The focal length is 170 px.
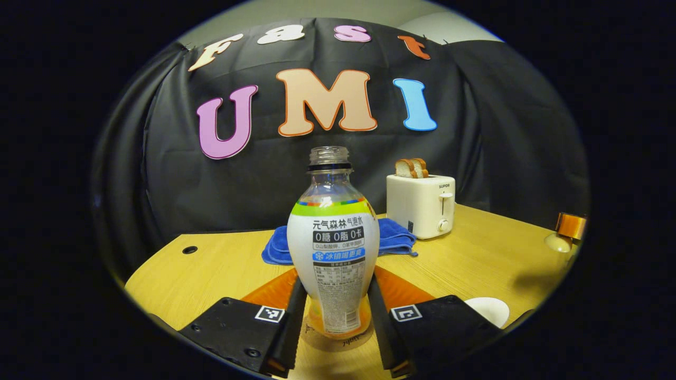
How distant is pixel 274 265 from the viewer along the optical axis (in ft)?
0.947

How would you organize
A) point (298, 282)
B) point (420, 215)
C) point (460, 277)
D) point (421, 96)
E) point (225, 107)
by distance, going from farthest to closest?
point (421, 96), point (225, 107), point (420, 215), point (460, 277), point (298, 282)

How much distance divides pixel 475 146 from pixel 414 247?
0.838m

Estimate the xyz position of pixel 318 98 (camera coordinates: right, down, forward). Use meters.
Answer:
(-0.065, -0.359, 0.480)

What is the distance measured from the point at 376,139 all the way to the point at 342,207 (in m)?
0.541

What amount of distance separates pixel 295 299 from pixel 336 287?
27 mm

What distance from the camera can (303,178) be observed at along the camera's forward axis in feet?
1.742

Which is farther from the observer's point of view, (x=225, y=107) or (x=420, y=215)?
(x=225, y=107)

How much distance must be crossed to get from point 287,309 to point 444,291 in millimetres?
228

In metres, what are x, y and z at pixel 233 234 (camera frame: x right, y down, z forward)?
(-0.329, 0.150, 0.447)

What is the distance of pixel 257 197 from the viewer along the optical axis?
51.0cm

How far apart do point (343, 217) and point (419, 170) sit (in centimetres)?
38.5

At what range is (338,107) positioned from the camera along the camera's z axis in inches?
19.72

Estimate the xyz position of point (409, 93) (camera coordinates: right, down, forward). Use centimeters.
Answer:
(30.0, -47.4, 54.7)

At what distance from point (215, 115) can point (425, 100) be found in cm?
85.8

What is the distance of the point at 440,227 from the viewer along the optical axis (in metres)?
0.326

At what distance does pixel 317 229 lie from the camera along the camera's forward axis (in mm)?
77

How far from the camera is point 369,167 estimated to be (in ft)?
1.886

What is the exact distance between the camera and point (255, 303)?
68 millimetres

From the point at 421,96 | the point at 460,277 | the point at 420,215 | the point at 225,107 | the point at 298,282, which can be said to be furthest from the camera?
the point at 421,96

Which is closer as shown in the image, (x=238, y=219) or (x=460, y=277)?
(x=460, y=277)

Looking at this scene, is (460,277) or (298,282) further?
(460,277)

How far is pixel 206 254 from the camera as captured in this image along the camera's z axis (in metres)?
0.300
